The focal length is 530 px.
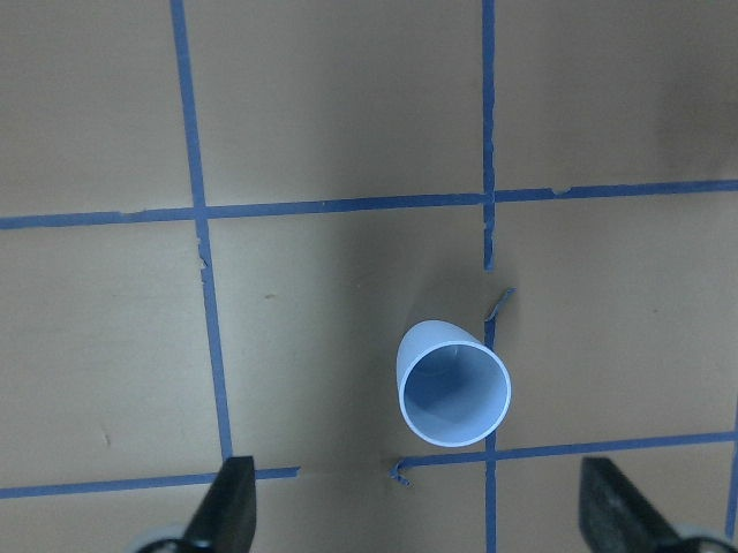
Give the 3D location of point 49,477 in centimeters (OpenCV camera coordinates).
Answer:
(-30.5, 19.0, 49.7)

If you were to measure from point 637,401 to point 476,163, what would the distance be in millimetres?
287

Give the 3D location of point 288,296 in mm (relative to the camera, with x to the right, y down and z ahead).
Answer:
(-78, 20, 491)

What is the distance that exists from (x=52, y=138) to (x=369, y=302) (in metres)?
0.31

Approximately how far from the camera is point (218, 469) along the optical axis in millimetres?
508

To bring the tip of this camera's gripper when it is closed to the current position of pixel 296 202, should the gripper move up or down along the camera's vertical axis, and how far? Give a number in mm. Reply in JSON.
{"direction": "up", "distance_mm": 124}

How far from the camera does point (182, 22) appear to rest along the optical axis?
1.476ft

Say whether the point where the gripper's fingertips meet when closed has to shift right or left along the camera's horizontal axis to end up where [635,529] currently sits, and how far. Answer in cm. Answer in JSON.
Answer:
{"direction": "right", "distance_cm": 4.4}

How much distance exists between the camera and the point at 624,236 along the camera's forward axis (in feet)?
1.66

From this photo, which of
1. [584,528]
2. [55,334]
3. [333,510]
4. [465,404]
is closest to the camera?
[584,528]

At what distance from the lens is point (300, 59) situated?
462 millimetres

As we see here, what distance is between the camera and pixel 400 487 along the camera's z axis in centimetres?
52.4

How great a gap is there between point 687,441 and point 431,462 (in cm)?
26.3

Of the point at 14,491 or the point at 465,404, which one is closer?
the point at 465,404

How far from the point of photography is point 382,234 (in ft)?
1.60

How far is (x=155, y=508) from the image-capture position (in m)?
0.51

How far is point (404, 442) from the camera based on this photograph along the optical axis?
1.701 feet

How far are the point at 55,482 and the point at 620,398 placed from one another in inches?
21.62

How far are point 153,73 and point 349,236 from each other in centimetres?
21.8

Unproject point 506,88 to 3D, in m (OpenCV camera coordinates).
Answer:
(0.119, -0.168, 0.479)

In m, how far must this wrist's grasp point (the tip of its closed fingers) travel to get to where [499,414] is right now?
0.28

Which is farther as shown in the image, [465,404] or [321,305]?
[321,305]

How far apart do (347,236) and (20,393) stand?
33.1 cm

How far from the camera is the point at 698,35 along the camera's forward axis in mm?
485

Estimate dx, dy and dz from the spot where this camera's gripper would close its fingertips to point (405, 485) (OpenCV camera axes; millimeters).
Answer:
(19, 149, 364)

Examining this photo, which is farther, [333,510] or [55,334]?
[333,510]

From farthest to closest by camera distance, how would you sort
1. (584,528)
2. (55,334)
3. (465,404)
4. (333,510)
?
1. (333,510)
2. (55,334)
3. (465,404)
4. (584,528)
